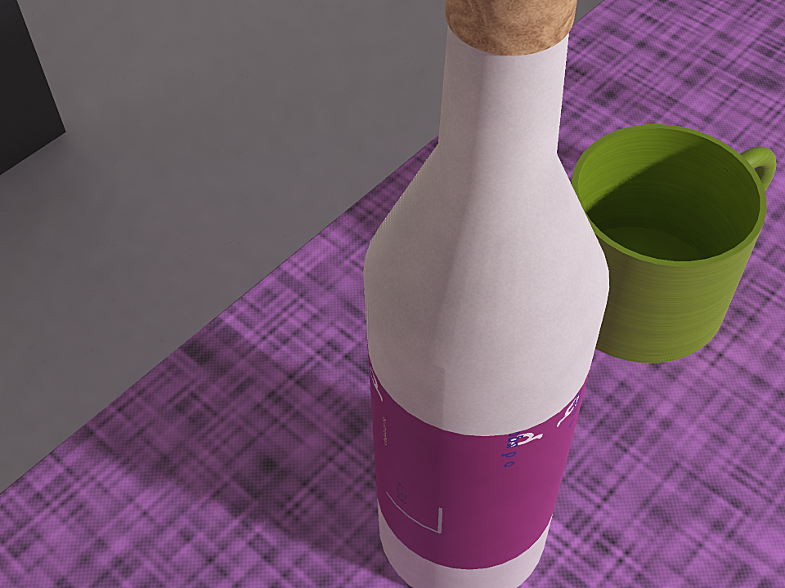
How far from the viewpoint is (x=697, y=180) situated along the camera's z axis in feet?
1.718

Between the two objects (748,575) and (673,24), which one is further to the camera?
(673,24)

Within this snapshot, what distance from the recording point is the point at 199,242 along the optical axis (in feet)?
5.537

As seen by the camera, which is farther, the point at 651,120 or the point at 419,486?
the point at 651,120

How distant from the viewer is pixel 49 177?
1.781m

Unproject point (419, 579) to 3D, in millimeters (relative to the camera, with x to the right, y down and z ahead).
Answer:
(11, 122, 437)

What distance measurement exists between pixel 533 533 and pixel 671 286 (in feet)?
0.443

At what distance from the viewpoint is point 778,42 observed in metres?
0.662

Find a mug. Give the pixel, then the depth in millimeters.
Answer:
[673,220], 553 millimeters

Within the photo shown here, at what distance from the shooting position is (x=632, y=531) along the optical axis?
0.464 metres

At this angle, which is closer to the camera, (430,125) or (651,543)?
(651,543)

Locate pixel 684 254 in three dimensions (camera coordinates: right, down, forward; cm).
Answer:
(15.7, -2.1, 55.4)

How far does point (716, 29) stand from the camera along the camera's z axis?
2.200ft

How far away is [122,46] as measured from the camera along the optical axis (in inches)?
78.24

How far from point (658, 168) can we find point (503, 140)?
0.980 feet

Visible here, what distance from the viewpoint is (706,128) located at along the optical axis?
0.616 m

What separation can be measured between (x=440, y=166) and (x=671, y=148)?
275 millimetres

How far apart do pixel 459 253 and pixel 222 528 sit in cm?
24.3
